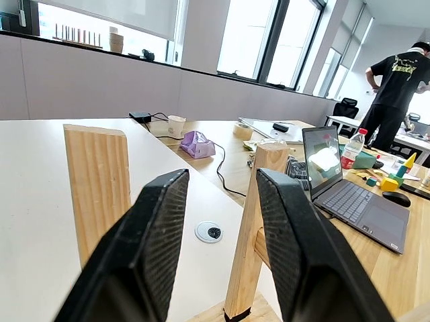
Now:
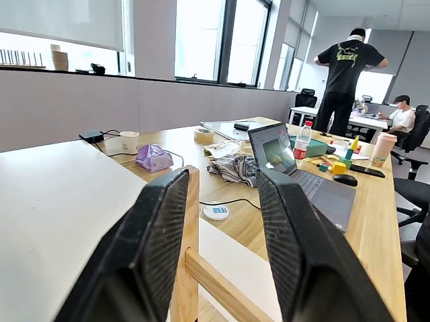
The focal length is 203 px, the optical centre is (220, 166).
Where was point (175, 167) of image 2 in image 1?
[217, 157]
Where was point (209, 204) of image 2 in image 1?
hidden
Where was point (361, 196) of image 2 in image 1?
[414, 218]
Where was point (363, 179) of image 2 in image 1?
[415, 201]
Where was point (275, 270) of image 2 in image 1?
on the gripper
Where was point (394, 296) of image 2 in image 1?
out of view
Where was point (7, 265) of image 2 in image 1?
[66, 223]
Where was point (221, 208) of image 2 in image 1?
hidden
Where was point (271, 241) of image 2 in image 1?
on the gripper
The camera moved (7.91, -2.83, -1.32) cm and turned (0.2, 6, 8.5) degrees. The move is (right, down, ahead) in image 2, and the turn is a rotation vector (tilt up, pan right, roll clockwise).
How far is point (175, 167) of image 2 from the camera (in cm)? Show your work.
Match in image 1: (217, 157)
Lens distortion: small
With the camera's turn undone = (217, 157) rotated by (-0.2, -6, -8.5) degrees = (194, 160)
Shift in x = 194 - 175 = 19 px
Pixels from centre = 194 - 220 = -26 px
Depth = (focal length × move right - pixels from centre × move ahead) / shift = (203 × 7.91 - (-26) × (-1.32)) / 19 = (1605.73 - 34.32) / 19 = 1571.41 / 19 = 82.7 cm
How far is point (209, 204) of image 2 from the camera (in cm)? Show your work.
Match in image 1: hidden, so can't triangulate
Estimated depth ≈ 61.9 cm
